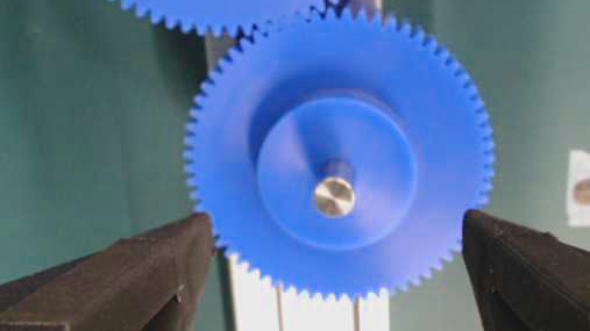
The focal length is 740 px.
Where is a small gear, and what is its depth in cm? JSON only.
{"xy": [340, 152], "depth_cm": 23.0}
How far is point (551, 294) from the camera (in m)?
0.11
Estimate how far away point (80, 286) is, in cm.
11.6
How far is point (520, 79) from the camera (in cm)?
28.5
